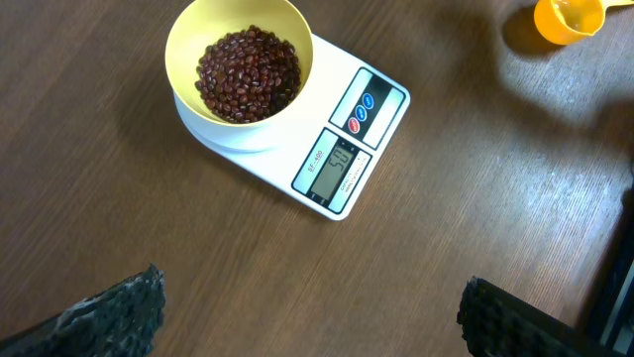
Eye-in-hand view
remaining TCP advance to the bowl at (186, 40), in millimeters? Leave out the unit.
226
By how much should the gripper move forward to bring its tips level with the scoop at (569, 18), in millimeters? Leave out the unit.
323
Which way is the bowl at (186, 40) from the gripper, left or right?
left
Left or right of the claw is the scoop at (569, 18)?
right
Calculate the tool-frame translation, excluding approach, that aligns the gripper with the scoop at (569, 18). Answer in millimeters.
right: 277; up: 77
